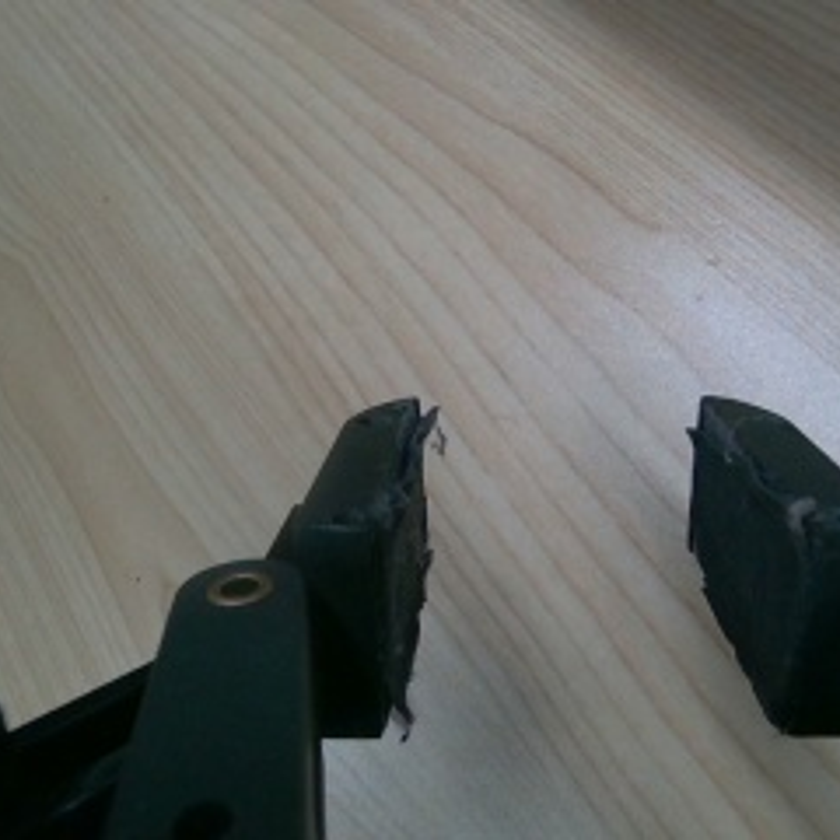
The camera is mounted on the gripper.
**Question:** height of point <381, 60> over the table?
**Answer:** Its height is 0 mm.

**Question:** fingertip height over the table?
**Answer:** The tips are 33 mm up.

